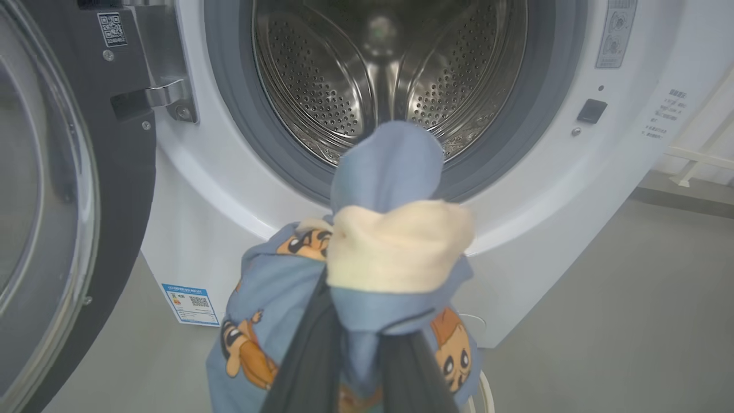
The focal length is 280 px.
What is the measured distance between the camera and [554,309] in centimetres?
64.6

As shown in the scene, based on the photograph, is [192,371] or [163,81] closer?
[163,81]

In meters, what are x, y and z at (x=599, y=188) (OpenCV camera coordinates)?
(0.257, -0.017, 0.305)

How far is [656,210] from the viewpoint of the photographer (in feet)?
3.70

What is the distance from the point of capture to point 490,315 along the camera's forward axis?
45.7cm

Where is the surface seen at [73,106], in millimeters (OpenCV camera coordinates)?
(-178, -59, 163)

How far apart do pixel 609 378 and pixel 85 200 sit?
82.2 cm

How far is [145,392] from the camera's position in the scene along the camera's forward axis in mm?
403

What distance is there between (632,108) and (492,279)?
257mm

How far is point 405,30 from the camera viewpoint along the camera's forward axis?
19.37 inches

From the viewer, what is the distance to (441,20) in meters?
0.48

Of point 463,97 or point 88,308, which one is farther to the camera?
point 463,97

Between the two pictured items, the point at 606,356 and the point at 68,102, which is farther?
the point at 606,356

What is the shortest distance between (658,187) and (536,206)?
4.332ft

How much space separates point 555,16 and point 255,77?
0.860ft

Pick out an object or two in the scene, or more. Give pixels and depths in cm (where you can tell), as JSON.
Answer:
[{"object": "door", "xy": [51, 201]}, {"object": "drum", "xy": [390, 75], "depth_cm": 53.7}]

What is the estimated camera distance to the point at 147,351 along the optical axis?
0.45 metres

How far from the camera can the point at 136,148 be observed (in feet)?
0.70
